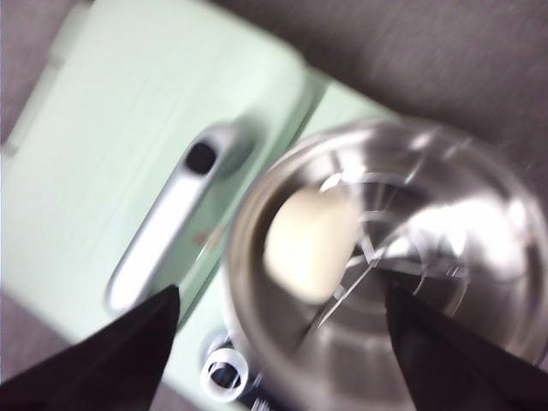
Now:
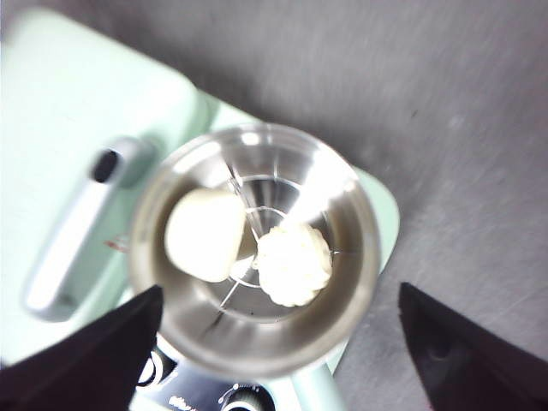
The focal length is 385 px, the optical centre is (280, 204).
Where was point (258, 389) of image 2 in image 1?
out of view
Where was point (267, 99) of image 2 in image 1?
[378, 75]
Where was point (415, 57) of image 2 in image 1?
out of view
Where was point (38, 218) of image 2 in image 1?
[122, 206]
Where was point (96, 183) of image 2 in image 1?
[187, 181]
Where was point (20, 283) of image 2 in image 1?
[101, 274]
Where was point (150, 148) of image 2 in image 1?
[249, 133]
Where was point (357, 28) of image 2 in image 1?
out of view
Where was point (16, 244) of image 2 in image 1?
[99, 231]
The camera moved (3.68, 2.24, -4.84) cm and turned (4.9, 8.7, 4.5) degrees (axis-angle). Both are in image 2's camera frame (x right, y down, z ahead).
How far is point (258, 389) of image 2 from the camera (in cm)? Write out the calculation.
Match in image 1: out of view, so can't triangulate
Estimated depth ≈ 30.5 cm
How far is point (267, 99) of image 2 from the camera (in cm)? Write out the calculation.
Match in image 1: (378, 75)
Lens distortion: small
With the camera's turn undone = (378, 75) rotated by (-4.9, -8.7, -4.5) degrees = (307, 109)
Parallax in x = 307 - 267 = 40 px
Pixels from centre = 307 - 280 = 27 px
Depth = (focal length · move right - pixels from centre · move ahead) / parallax = (385 · 3.68 - 27 · (-4.84)) / 40 = (1416.8 - (-130.68)) / 40 = 1547.48 / 40 = 38.7 cm
